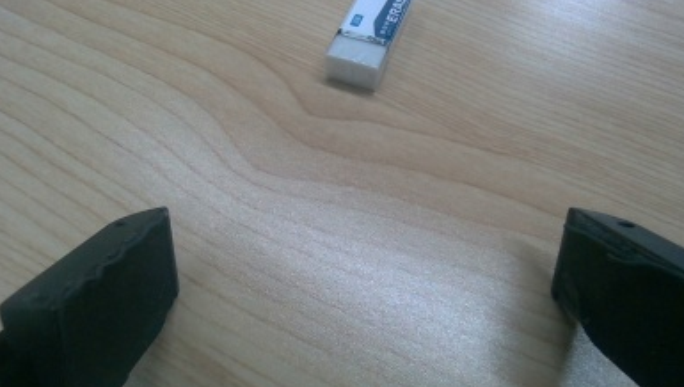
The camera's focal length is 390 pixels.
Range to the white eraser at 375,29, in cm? 12.3cm, roughly.
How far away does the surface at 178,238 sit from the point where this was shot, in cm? About 10.1cm from the camera.
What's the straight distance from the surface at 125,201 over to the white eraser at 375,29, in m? Around 0.091m.
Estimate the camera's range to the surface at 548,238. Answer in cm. About 10.4cm from the camera.
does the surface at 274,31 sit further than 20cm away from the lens no
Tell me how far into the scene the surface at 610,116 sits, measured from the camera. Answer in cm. Close to 12.4cm.
